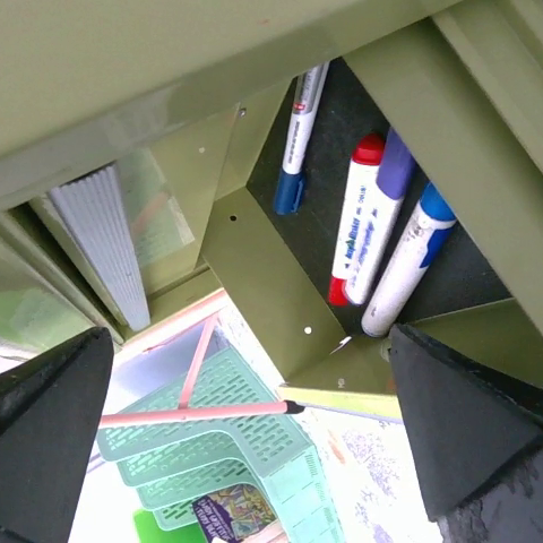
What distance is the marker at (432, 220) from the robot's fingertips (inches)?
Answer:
2.9
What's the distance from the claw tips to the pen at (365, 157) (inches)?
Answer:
3.3
